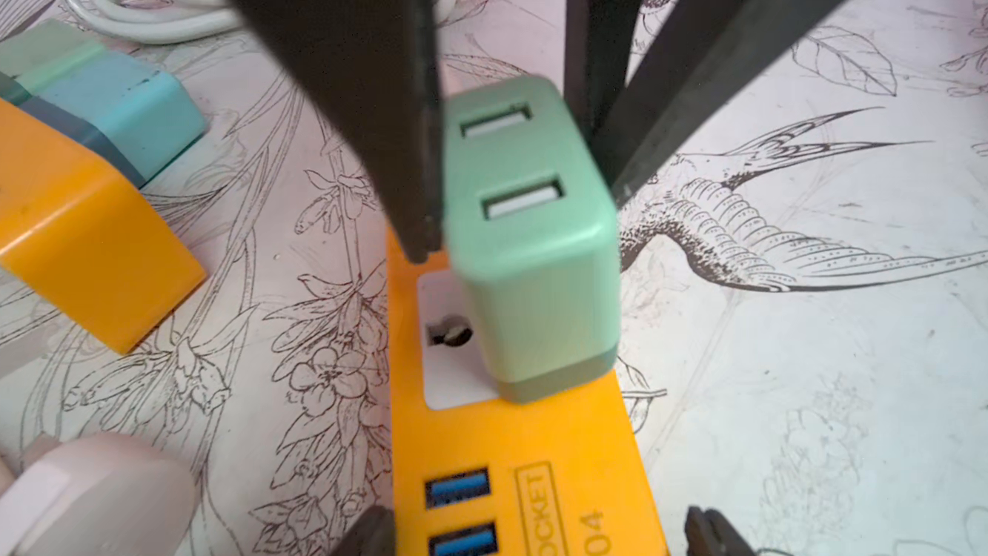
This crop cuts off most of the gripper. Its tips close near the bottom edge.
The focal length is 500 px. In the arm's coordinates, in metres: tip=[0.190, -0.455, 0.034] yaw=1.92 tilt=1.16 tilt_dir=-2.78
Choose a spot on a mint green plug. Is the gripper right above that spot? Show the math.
Mint green plug: pixel (531, 214)
Spot straight below the gripper: (546, 535)
Offset right in the picture ~ 0.000 m
Offset up in the picture ~ 0.031 m
Picture right, in the arm's axes = (cos(yaw), sin(yaw)) = (cos(1.92), sin(1.92)) = (-0.342, 0.940)
Picture up, in the arm's axes = (-sin(yaw), cos(yaw)) = (-0.940, -0.342)
Move = offset right * picture right + offset up * picture up = 0.000 * (-0.342, 0.940) + 0.031 * (-0.940, -0.342) = (-0.029, -0.011) m
Target = tip + move = (0.190, -0.455) + (-0.029, -0.011) = (0.161, -0.466) m
Length of the move = sqrt((-0.029)**2 + (-0.011)**2) = 0.031 m
Lined up (within 0.02 m)? 0.031 >= 0.02, so no
